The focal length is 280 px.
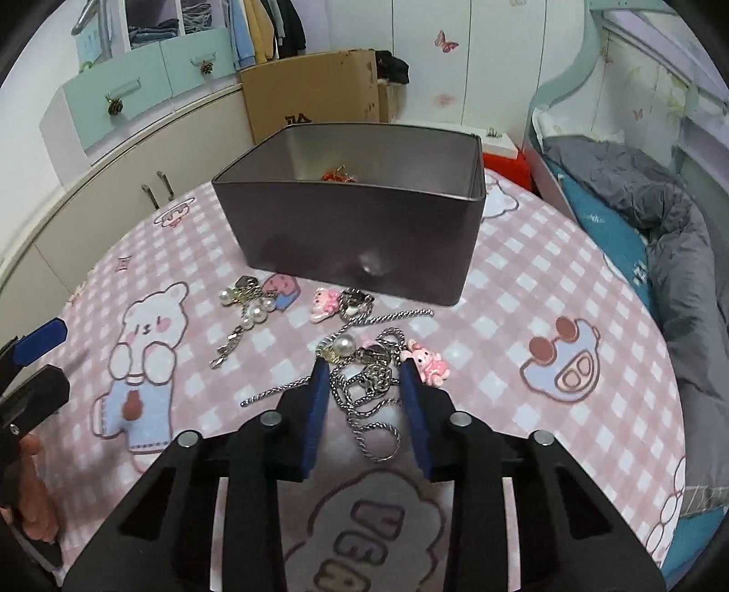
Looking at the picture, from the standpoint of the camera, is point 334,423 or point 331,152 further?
point 331,152

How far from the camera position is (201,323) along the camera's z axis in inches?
6.08

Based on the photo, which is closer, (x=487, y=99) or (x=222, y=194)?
(x=222, y=194)

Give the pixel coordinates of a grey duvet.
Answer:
(638, 182)

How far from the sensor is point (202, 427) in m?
0.11

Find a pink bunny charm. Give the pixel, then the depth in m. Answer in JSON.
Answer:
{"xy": [431, 364], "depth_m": 0.127}

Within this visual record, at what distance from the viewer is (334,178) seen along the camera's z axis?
0.21 meters

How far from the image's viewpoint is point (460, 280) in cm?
13.6

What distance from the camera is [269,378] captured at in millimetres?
131

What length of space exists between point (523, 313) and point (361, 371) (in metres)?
0.10

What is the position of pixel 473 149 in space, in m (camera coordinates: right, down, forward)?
(0.071, -0.095, 0.153)

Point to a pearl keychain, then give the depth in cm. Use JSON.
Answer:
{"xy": [248, 305], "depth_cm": 16.0}

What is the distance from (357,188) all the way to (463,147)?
99mm

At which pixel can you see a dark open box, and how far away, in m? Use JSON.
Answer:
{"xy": [360, 237], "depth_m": 0.132}

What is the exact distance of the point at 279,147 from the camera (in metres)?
0.18

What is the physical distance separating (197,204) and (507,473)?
12.83 inches

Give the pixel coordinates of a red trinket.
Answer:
(340,176)

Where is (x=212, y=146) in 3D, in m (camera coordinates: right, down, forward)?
(-0.518, -0.513, 0.763)

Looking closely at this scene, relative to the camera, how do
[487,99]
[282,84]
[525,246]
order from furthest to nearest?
[487,99]
[282,84]
[525,246]

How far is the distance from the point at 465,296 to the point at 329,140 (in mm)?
146

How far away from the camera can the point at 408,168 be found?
18.7 cm

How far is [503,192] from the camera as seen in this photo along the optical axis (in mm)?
216
